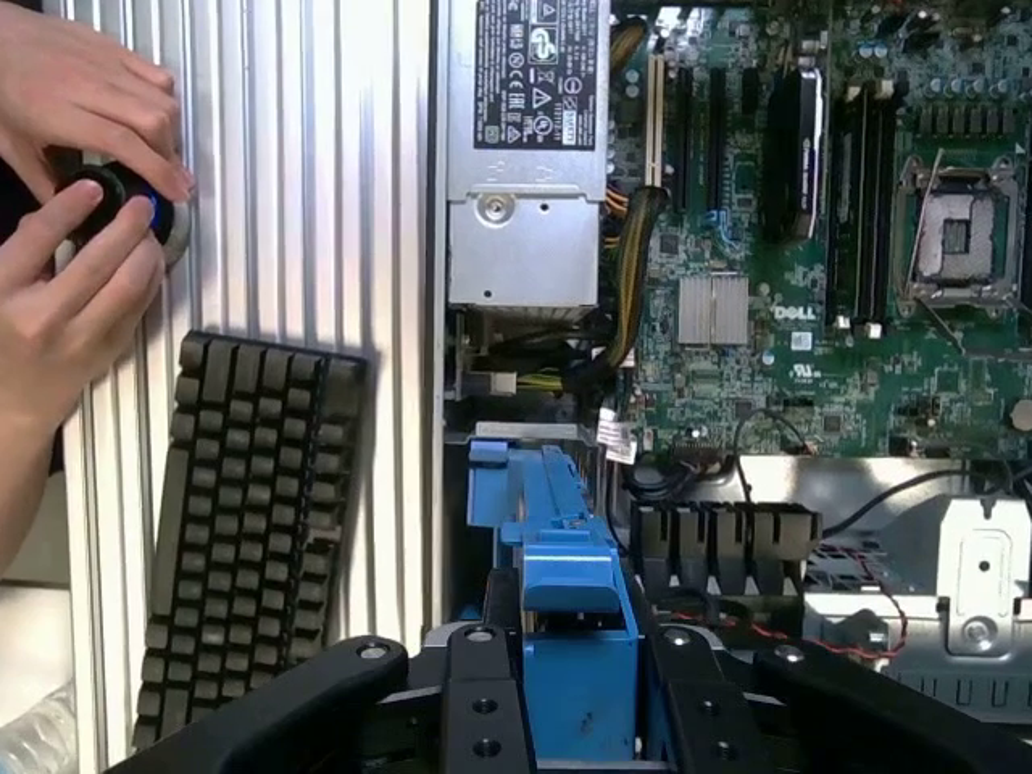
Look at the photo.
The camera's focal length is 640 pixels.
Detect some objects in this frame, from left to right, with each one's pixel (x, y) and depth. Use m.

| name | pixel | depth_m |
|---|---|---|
| black keyboard | [262, 453] | 0.416 |
| silver power supply | [528, 83] | 0.262 |
| open computer chassis | [731, 258] | 0.410 |
| green motherboard | [898, 324] | 0.410 |

